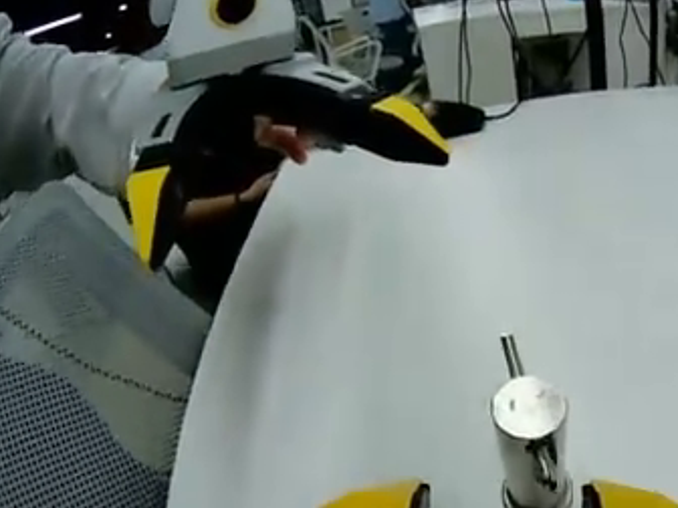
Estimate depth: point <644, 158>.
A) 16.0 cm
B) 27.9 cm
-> B
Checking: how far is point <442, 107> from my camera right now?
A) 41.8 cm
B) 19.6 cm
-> A
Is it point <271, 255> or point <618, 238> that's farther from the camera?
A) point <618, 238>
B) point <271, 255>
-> B
